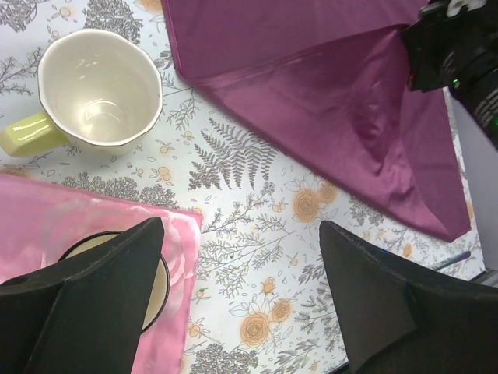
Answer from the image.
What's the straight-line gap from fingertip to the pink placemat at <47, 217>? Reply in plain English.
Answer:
Distance from the fingertips to the pink placemat at <47, 217>: 22.2 centimetres.
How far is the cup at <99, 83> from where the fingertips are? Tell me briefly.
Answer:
Distance from the fingertips to the cup at <99, 83>: 20.9 centimetres.
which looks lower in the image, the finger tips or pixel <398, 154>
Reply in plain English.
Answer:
The finger tips are lower in the image.
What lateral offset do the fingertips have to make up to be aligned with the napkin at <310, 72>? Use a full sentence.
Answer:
The lateral shift required before the jaws line up with the napkin at <310, 72> is 9.4 centimetres right.
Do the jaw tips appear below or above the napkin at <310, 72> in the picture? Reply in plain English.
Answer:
The jaw tips appear below the napkin at <310, 72> in the picture.
